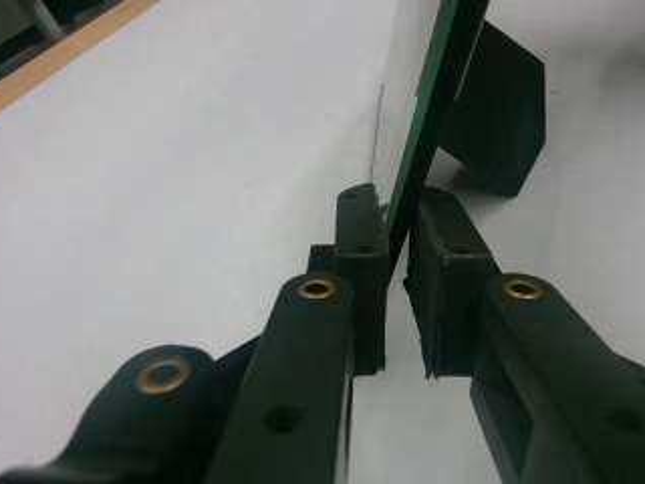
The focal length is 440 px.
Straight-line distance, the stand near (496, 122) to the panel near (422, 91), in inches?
5.5 in
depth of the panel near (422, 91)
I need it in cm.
8.5 cm
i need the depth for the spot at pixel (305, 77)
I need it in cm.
31.0 cm
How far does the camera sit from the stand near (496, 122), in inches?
8.1 in
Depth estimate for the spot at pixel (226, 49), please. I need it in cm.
35.6 cm
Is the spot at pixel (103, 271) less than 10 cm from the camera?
no
